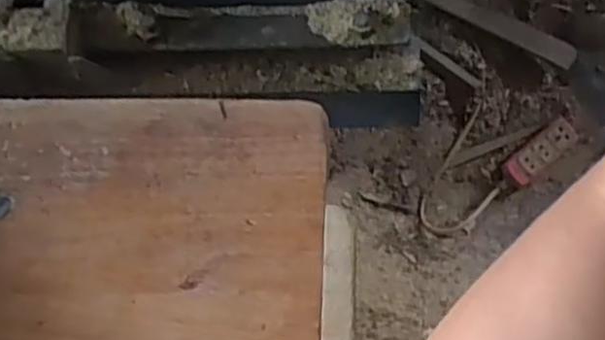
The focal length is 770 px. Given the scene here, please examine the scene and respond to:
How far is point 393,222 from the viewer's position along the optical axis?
134.2 cm

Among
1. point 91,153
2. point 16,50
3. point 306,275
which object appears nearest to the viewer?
point 306,275

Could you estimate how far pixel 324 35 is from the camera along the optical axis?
26.70 inches

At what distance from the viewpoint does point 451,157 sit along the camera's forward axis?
1.360 m

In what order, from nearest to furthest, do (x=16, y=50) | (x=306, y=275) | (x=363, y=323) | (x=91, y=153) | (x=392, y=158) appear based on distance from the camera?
1. (x=306, y=275)
2. (x=91, y=153)
3. (x=16, y=50)
4. (x=363, y=323)
5. (x=392, y=158)

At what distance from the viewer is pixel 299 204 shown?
477 millimetres

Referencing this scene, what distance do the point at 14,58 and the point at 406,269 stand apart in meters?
0.804

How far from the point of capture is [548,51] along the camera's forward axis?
1.443 metres

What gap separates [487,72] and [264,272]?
108.1 centimetres

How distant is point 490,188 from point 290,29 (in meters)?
0.784

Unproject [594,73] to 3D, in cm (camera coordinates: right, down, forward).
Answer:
(57.1, -18.8, 146.1)

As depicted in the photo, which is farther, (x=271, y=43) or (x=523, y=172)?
(x=523, y=172)

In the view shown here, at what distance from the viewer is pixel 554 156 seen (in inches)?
53.52

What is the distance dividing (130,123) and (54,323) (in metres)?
0.134

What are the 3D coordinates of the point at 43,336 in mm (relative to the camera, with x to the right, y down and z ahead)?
(-147, 95, 459)

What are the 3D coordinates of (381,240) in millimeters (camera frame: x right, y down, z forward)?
(136, 121, 1327)

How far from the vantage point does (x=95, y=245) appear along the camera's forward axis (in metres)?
0.481

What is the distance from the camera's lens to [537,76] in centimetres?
144.0

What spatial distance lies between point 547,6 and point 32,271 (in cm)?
128.0

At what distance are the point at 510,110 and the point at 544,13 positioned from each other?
0.770ft

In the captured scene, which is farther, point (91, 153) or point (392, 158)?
point (392, 158)

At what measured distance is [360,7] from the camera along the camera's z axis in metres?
0.674

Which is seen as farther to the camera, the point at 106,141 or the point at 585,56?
the point at 585,56
